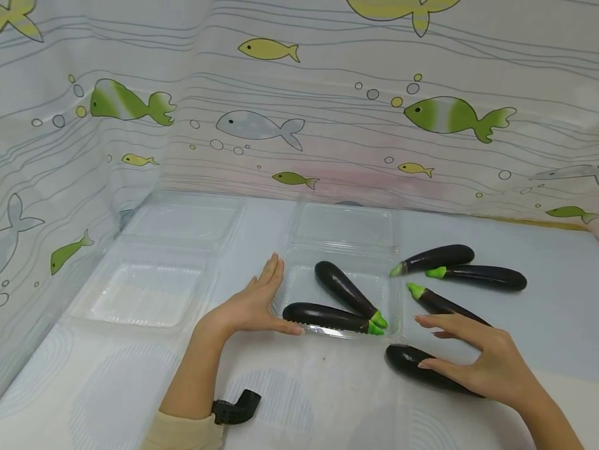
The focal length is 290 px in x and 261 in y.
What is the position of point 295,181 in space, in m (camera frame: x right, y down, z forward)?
(-0.010, -0.107, 0.648)

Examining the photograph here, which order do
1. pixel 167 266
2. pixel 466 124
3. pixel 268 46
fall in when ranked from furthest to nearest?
pixel 167 266 → pixel 466 124 → pixel 268 46

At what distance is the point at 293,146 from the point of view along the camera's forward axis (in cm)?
57.8

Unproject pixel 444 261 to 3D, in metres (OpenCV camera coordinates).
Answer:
(0.268, 0.075, 0.534)

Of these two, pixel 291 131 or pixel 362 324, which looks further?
pixel 291 131

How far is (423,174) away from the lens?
581 mm

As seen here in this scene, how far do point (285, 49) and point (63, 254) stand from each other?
52.2 cm

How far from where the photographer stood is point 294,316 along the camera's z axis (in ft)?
1.522

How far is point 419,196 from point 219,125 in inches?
17.16

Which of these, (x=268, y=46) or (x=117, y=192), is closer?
(x=268, y=46)

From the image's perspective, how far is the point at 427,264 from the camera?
0.539 m

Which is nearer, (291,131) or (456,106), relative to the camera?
(456,106)

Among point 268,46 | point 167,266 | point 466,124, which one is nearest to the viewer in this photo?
point 268,46

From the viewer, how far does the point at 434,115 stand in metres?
0.489

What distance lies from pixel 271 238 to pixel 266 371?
0.268m

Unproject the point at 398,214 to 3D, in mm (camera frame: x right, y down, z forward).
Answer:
(217, -27, 639)

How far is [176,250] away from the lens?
59.5 cm

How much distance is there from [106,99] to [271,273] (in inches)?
16.24

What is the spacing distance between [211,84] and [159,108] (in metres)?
0.098

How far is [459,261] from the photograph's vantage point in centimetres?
53.9

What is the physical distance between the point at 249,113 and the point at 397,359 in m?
0.520

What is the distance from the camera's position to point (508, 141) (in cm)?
50.0

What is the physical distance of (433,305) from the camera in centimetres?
49.1
